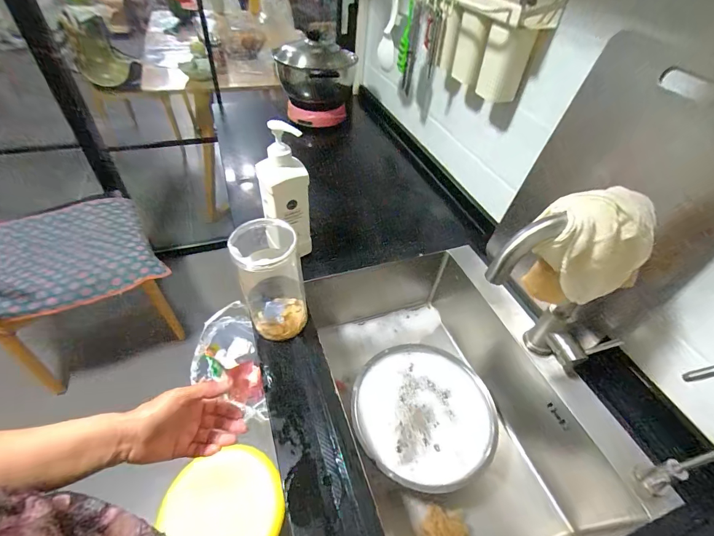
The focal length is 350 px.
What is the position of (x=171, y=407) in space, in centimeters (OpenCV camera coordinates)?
(-20.4, 15.3, 38.5)

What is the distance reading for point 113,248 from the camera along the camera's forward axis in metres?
1.139

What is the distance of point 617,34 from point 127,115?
8.920ft

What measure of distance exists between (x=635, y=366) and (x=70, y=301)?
134.1 centimetres

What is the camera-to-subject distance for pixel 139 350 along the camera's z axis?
137.4cm

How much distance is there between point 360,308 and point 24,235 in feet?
3.694

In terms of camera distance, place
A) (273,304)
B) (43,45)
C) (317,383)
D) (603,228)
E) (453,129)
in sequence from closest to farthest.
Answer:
(603,228)
(317,383)
(273,304)
(453,129)
(43,45)

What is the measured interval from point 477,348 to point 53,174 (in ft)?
5.707

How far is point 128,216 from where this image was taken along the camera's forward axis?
122.8cm

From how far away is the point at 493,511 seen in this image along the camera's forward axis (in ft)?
2.030

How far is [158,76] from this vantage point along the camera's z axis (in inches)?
62.68

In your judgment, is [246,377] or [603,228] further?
[246,377]

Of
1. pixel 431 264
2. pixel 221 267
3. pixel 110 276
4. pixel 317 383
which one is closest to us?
pixel 317 383

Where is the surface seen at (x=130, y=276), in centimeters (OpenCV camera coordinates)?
(-69.5, 2.5, 107.1)

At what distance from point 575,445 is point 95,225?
58.85 inches

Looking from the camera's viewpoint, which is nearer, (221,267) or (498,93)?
(498,93)

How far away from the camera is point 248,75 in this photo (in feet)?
5.779

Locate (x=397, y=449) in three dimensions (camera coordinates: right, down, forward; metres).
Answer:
(0.071, 0.317, 0.609)

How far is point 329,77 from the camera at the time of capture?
1.049 meters

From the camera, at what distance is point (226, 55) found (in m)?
1.783

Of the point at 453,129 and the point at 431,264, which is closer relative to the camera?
the point at 431,264

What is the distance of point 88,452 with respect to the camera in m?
0.343

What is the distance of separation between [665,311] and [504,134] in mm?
452
